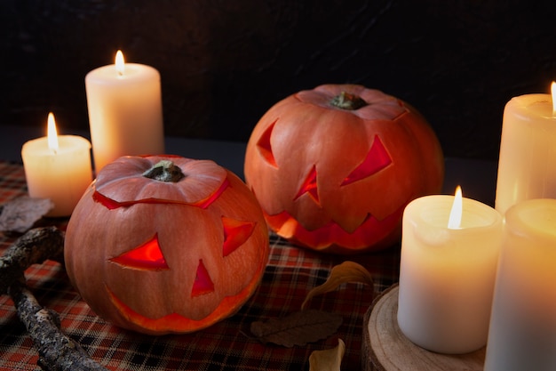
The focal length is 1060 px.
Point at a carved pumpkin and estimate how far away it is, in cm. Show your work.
Location: (165, 244)
Edge pixels: (66, 247), (266, 240)
Apparent size = sqrt((266 - 66)^2 + (247 - 240)^2) = 200 px
Physical size: about 19.4 cm
Distance = focal length * physical size / apparent size = 1060 * 19.4 / 200 = 102.8 cm
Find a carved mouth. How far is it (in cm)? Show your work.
Location: (337, 233)
Edge pixels: (274, 229), (396, 233)
Apparent size = sqrt((396 - 274)^2 + (233 - 229)^2) = 122 px
Physical size: about 13.9 cm
Distance = focal length * physical size / apparent size = 1060 * 13.9 / 122 = 120.8 cm
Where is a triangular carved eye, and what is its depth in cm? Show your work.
Location: (144, 257)
Edge pixels: (110, 261), (163, 255)
Apparent size = sqrt((163 - 110)^2 + (261 - 255)^2) = 53 px
Physical size: about 5.2 cm
Distance = focal length * physical size / apparent size = 1060 * 5.2 / 53 = 104.0 cm
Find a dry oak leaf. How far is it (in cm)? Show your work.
Location: (297, 327)
Edge pixels: (252, 334), (341, 322)
Apparent size = sqrt((341 - 252)^2 + (334 - 322)^2) = 90 px
Physical size: about 9.0 cm
Distance = focal length * physical size / apparent size = 1060 * 9.0 / 90 = 106.0 cm
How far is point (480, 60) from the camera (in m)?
1.424
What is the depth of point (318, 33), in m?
1.469
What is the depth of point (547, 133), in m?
0.927
